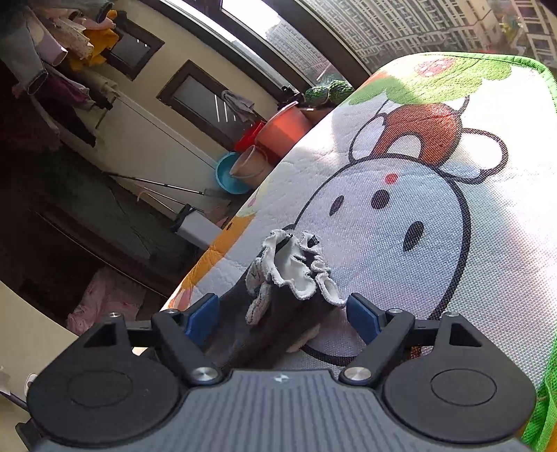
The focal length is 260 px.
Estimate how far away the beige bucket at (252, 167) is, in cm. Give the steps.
Actual size: about 26.1 cm
Edges: (242, 181), (264, 152)
Size in the image = sqrt((264 - 242)^2 + (181 - 152)^2) = 36 px
Distance = focal length * actual size / size in the image = 260 * 26.1 / 36 = 188.5 cm
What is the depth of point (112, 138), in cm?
177.7
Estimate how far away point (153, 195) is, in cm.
208.0
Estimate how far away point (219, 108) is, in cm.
198.7
